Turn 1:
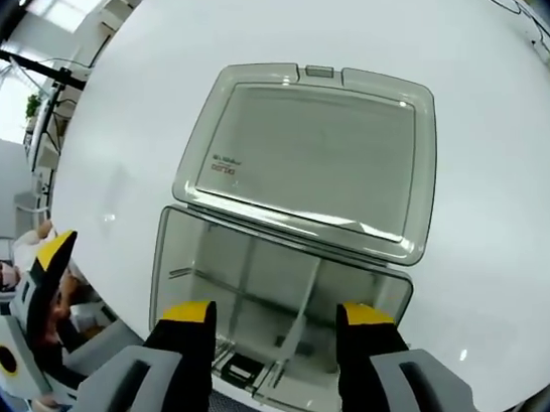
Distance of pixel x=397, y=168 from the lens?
109 mm
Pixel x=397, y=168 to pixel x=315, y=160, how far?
50 mm
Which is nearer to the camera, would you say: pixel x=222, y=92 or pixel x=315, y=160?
Pixel x=315, y=160
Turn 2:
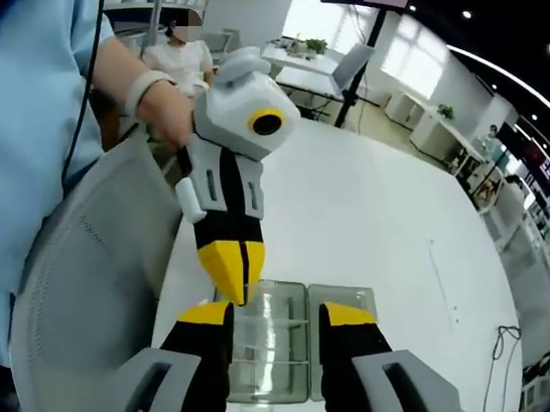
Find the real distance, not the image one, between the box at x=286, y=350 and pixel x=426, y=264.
379 mm
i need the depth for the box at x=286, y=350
237 mm
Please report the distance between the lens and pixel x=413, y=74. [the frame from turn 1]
129 mm
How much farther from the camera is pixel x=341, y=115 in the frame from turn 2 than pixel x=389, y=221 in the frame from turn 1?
781 mm
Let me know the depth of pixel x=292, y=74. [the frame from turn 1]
131 mm
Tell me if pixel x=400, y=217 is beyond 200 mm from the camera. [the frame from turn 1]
No
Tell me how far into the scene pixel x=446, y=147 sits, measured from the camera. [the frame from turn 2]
2785 mm
